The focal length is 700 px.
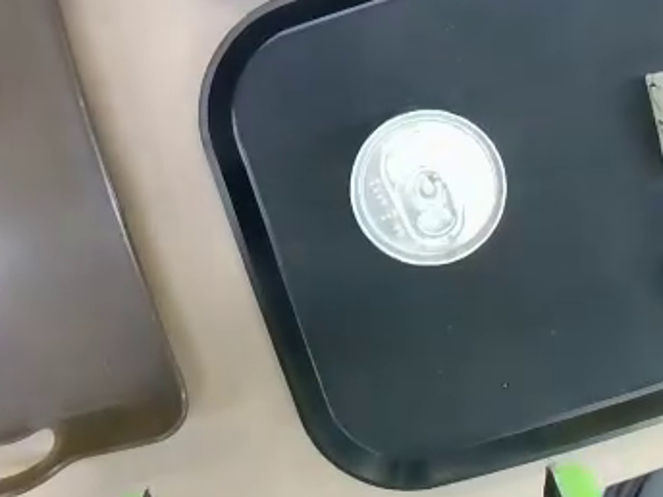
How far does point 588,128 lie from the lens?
330 mm

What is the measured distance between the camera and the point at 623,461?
364 millimetres

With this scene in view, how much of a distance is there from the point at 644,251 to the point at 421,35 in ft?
0.52

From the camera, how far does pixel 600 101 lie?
12.86 inches

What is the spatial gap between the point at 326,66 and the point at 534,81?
0.337 ft

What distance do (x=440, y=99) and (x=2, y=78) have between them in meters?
0.24

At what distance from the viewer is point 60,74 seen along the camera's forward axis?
348mm

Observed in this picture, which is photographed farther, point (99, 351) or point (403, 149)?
point (99, 351)

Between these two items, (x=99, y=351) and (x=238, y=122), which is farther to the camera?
(x=99, y=351)

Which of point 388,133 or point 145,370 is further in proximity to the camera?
point 145,370

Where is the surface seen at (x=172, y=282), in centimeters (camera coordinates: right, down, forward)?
(-8.5, 1.8, 36.7)

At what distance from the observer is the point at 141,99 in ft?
1.14

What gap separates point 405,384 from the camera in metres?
0.37

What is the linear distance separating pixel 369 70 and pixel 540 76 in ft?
0.28

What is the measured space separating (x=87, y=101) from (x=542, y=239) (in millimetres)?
248

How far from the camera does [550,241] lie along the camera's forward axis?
1.126ft

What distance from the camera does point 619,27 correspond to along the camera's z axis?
1.043 ft

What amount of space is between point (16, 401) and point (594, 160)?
1.174ft

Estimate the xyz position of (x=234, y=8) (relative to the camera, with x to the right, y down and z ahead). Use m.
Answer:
(-0.049, -0.121, 0.336)

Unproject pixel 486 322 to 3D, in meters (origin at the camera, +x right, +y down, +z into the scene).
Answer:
(0.080, 0.038, 0.355)

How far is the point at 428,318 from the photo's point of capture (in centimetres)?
35.7
